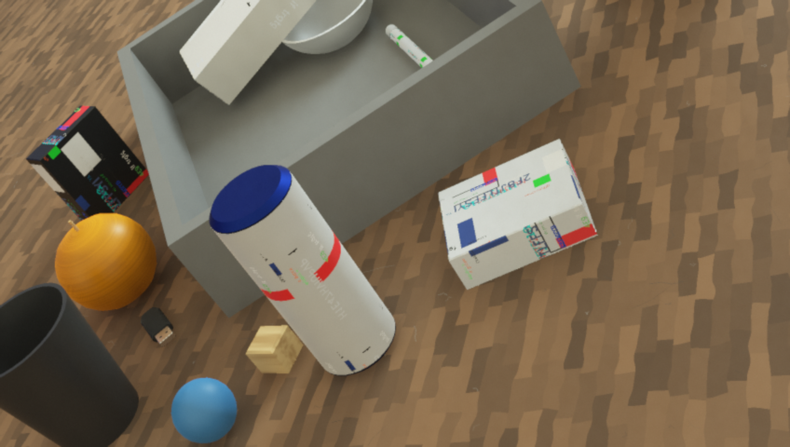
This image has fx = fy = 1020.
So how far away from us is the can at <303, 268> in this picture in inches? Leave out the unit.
22.3
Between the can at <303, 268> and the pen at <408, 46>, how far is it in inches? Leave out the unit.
14.0
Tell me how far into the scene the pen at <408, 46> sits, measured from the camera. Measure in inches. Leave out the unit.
34.1
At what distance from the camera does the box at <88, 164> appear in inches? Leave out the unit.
35.9
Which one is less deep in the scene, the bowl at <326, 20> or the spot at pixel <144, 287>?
spot at pixel <144, 287>
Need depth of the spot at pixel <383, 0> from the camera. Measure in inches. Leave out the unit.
38.7
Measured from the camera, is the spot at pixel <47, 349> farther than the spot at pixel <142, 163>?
no
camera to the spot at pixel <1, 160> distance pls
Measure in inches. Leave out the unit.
46.0
